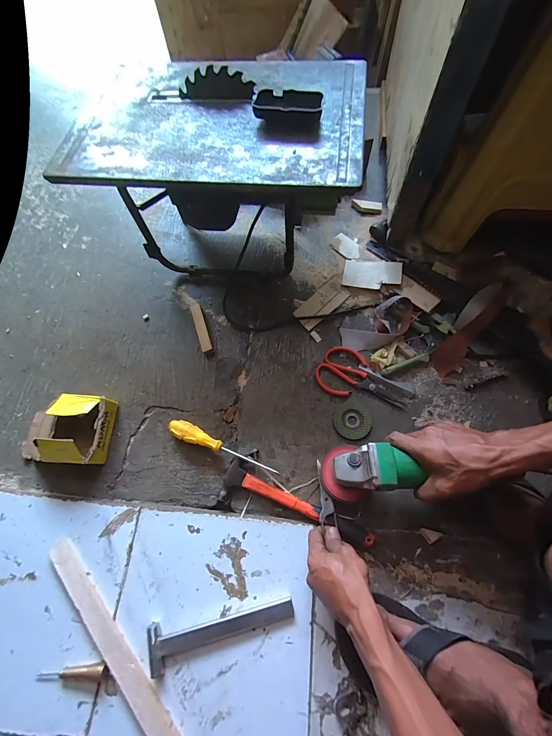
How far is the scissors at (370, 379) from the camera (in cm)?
56.2
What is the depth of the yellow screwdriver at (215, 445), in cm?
52.6
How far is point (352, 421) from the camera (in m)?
0.538
